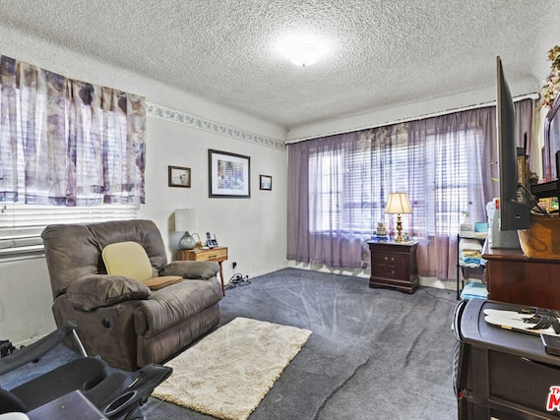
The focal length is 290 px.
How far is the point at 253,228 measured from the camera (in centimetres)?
468

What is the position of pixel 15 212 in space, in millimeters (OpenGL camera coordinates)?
(-2147, -24, -2381)

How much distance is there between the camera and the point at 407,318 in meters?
2.90

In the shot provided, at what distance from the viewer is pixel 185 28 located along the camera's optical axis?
2.33 meters

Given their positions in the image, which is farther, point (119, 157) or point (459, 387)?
point (119, 157)

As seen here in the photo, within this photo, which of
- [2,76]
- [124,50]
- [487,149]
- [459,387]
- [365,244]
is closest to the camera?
[459,387]

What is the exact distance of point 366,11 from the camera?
2.13m

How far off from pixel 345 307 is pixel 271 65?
2672mm

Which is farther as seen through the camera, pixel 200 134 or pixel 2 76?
pixel 200 134

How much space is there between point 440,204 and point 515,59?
1.69 metres

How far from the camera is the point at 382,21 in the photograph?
88.6 inches

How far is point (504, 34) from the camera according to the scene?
2443mm

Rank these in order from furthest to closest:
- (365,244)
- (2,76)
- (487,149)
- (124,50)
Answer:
(365,244) → (487,149) → (124,50) → (2,76)

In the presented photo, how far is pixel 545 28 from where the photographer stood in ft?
7.63

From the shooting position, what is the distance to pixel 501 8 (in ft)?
6.93

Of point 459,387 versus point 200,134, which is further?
point 200,134

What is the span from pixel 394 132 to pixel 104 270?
390 centimetres

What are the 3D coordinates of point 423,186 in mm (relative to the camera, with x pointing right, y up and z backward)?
(1927, 317, -3946)

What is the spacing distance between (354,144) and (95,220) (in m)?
3.57

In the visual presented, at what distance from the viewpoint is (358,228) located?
451cm

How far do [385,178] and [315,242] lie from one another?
5.04 feet

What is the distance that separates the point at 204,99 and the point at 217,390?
3390 millimetres

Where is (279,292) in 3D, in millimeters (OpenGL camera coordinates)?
(-12, -1066, -3793)
